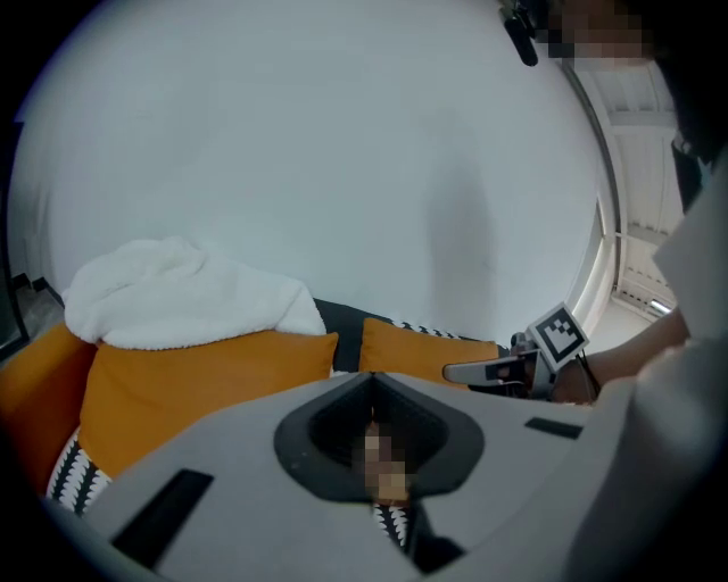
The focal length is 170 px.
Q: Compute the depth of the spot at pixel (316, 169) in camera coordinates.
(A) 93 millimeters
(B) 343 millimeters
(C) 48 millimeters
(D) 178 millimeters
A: (B) 343 millimeters
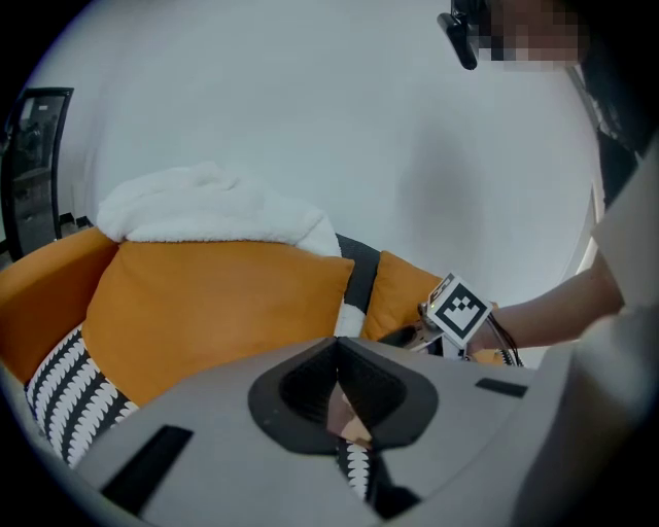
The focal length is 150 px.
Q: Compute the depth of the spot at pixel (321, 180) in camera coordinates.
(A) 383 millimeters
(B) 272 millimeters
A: (A) 383 millimeters
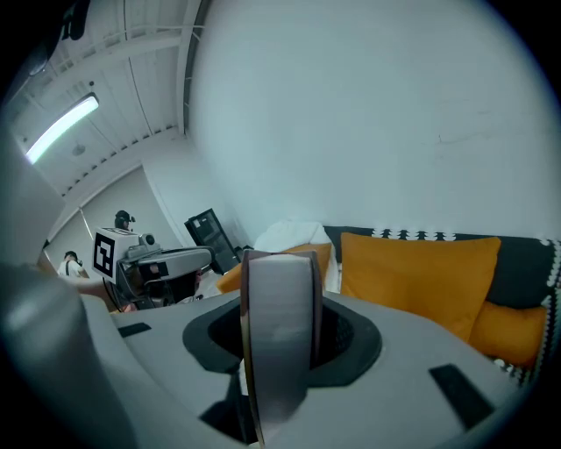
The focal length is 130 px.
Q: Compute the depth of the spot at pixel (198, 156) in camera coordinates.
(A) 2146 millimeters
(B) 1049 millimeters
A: (A) 2146 millimeters
